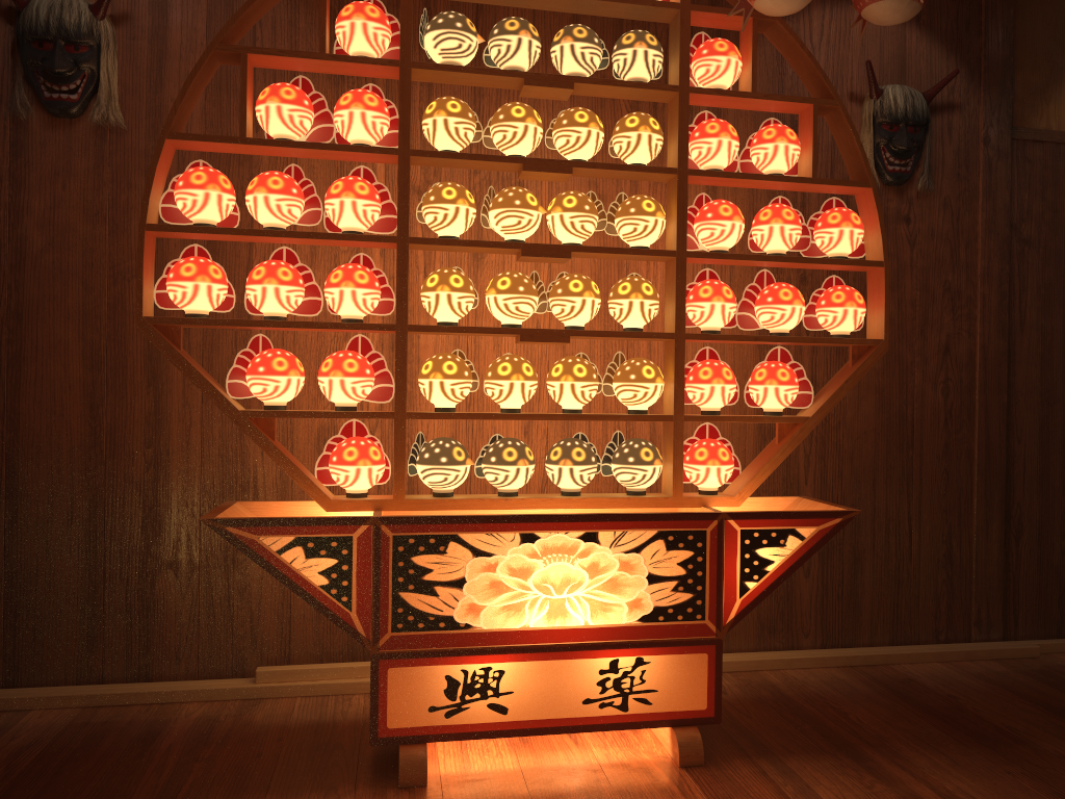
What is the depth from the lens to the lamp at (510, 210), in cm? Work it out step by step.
Opposite edges: (490, 199), (537, 229)
Real span parallel to the image plane ≈ 14.6 cm
Span in the image = √((537 − 490)² + (229 − 199)²) = 56 px
Focal length ≈ 920 px
Depth = focal length × real span ÷ span in the image = 920 × 14.6 ÷ 56 = 239.9 cm
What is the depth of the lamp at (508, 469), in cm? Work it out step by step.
Opposite edges: (524, 442), (490, 484)
Real span parallel to the image plane ≈ 14.1 cm
Span in the image = √((524 − 490)² + (484 − 442)²) = 54 px
Depth = focal length × real span ÷ span in the image = 920 × 14.1 ÷ 54 = 240.2 cm
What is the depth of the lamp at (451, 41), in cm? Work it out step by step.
Opposite edges: (420, 39), (482, 39)
Real span parallel to the image plane ≈ 16.1 cm
Span in the image = 482 − 420 = 62 px
Depth = focal length × real span ÷ span in the image = 920 × 16.1 ÷ 62 = 238.9 cm
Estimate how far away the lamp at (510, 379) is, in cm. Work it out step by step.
Opposite edges: (529, 362), (492, 400)
Real span parallel to the image plane ≈ 14.0 cm
Span in the image = √((529 − 492)² + (400 − 362)²) = 53 px
Depth = focal length × real span ÷ span in the image = 920 × 14.0 ÷ 53 = 243.0 cm
